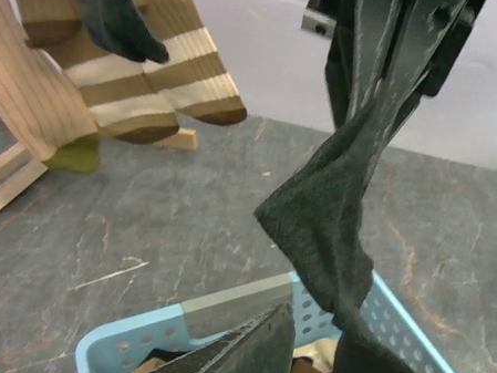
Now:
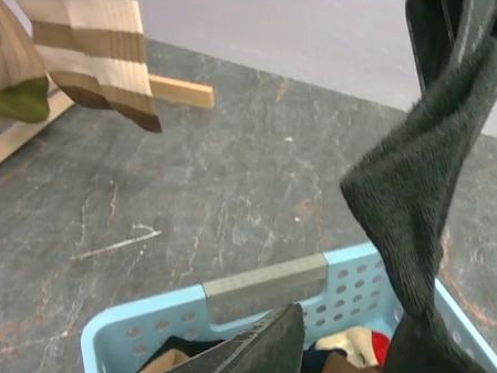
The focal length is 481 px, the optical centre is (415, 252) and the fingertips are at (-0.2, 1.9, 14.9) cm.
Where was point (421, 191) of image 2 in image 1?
[318, 214]
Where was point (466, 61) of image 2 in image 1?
[356, 116]
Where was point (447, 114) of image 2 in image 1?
[335, 157]
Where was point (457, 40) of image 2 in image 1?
[351, 100]
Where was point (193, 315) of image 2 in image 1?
[173, 330]
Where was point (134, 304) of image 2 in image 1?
[121, 322]
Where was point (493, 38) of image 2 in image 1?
[376, 97]
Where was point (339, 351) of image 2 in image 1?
[305, 359]
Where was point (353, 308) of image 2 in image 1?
[320, 321]
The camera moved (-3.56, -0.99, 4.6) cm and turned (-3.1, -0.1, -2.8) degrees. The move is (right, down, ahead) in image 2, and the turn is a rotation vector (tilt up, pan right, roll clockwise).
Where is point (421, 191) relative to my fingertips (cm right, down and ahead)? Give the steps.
In image 1: (318, 214)
Lens distortion: small
Corrected for the turn = (318, 214) rotated by (3.1, 0.1, 2.8) degrees = (321, 183)
Parallax in x = 321 - 421 = -100 px
Pixels from centre = 321 - 415 = -94 px
Depth = (focal length · move right - pixels from centre · move ahead) / parallax = (481 · (-3.56) - (-94) · 4.6) / (-100) = (-1712.36 - (-432.4)) / (-100) = -1279.96 / (-100) = 12.8 cm
Right of the camera = (x - centre x) · depth / focal length = (421 - 415) · 12.8 / 481 = 0.2 cm
Down from the camera = (y - centre y) · depth / focal length = (191 - 252) · 12.8 / 481 = -1.6 cm
Offset = (right, down, depth) - fingertips = (0.2, -1.6, 12.8) - (-0.2, 1.9, 14.9) = (0.4, -3.5, -2.1) cm
If I closed now, would that point be between the fingertips? no
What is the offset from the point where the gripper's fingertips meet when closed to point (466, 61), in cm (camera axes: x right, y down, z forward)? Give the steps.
In image 1: (356, 116)
Lens distortion: small
Corrected for the turn = (356, 116) rotated by (3.1, 0.1, 2.8) degrees = (363, 85)
Parallax in x = 363 - 466 = -103 px
Pixels from centre = 363 - 415 = -52 px
Depth = (focal length · move right - pixels from centre · move ahead) / parallax = (481 · (-3.56) - (-52) · 4.6) / (-103) = (-1712.36 - (-239.2)) / (-103) = -1473.16 / (-103) = 14.3 cm
Right of the camera = (x - centre x) · depth / focal length = (466 - 415) · 14.3 / 481 = 1.5 cm
Down from the camera = (y - centre y) · depth / focal length = (61 - 252) · 14.3 / 481 = -5.7 cm
Offset = (right, down, depth) - fingertips = (1.5, -5.7, 14.3) - (-0.2, 1.9, 14.9) = (1.7, -7.6, -0.6) cm
If I closed now, would that point be between the fingertips? no
